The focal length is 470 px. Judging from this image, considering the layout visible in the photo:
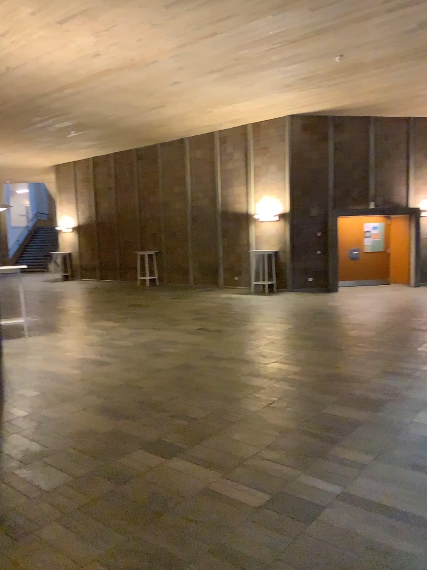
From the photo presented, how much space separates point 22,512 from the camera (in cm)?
273

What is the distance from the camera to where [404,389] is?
4684 mm

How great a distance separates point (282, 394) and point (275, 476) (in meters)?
1.60

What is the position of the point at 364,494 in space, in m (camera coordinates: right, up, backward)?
(0.91, -1.29, -2.84)

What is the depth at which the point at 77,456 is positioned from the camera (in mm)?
3402

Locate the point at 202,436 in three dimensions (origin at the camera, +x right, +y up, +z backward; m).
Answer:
(-0.08, -1.23, -3.70)

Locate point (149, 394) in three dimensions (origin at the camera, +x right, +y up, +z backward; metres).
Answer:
(-0.63, -1.14, -4.68)

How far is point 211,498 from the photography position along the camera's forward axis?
9.23ft

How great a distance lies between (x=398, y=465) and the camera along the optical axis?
3.18 m

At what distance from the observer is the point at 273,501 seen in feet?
9.10

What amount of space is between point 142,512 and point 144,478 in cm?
37

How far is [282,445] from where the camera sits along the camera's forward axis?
352cm

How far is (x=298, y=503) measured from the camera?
275 centimetres

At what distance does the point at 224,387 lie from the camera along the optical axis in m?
4.84
